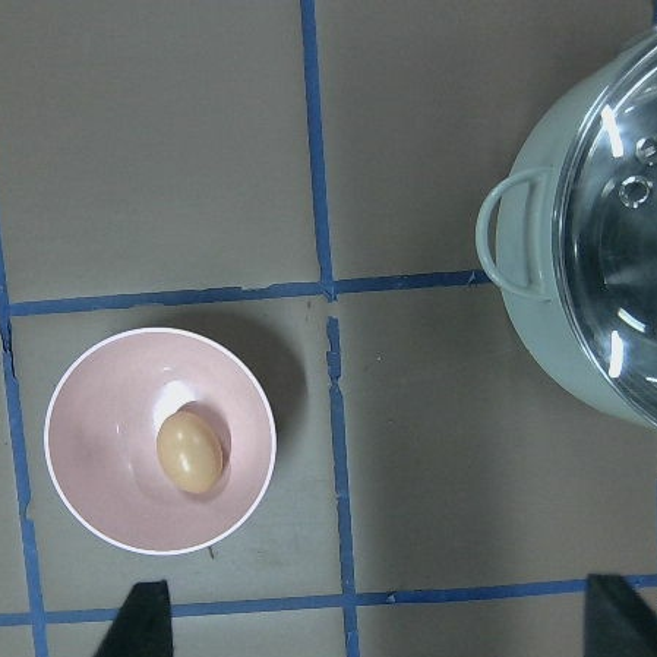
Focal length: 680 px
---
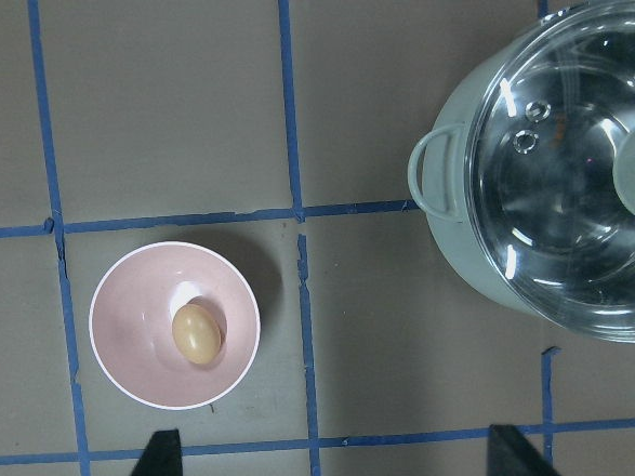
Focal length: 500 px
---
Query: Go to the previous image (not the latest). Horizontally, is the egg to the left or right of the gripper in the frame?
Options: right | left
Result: left
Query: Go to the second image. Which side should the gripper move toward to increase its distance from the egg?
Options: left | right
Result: right
